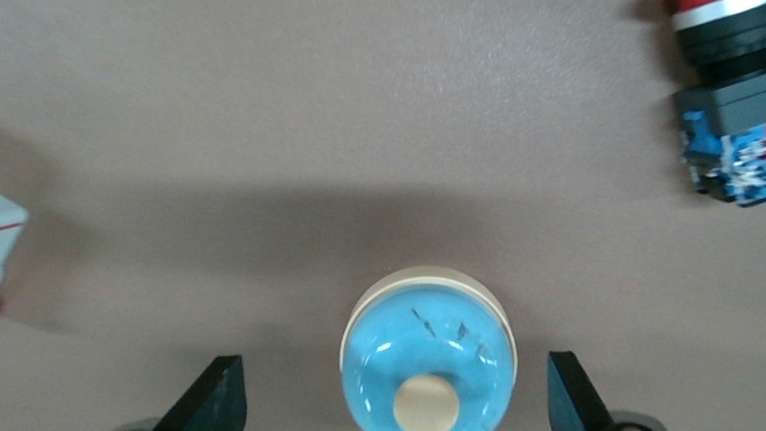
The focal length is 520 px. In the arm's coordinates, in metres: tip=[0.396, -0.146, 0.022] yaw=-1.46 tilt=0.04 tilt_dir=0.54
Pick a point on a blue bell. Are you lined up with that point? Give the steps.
Blue bell: pixel (427, 383)
Where the gripper would land: (395, 363)
Error right in the picture ≈ 0.010 m
Error up in the picture ≈ -0.002 m
Picture right, in the arm's axes = (cos(yaw), sin(yaw)) = (cos(-1.46), sin(-1.46)) = (0.111, -0.994)
Picture up, in the arm's axes = (-sin(yaw), cos(yaw)) = (0.994, 0.111)
Move = error right × picture right + error up × picture up = 0.010 × (0.111, -0.994) + (-0.002) × (0.994, 0.111) = (-0.001, -0.010) m
Target = tip + move = (0.396, -0.146) + (-0.001, -0.010) = (0.395, -0.156) m
Distance to move = √((-0.001)² + (-0.010)²) = 0.010 m
Lined up (within 0.02 m)? 0.010 < 0.02, so yes
